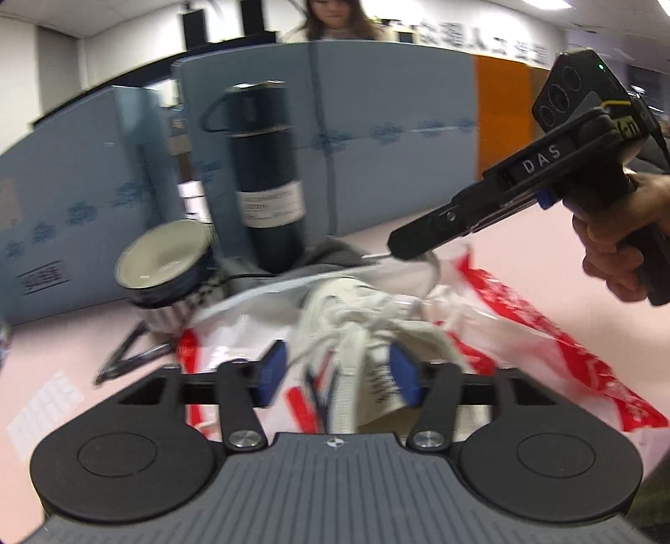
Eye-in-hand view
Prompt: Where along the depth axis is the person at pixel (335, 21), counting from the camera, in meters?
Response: Roughly 0.810 meters.

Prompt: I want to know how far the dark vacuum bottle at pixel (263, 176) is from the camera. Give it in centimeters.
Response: About 29.0 centimeters from the camera.

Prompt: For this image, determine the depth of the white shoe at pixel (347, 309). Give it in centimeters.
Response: 20.6 centimeters or so.

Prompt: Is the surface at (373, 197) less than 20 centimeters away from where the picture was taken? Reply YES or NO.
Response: NO.

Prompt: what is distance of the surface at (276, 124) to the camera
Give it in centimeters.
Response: Its depth is about 27.0 centimeters.

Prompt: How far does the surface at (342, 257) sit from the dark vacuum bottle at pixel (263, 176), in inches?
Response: Estimated: 4.4 inches.

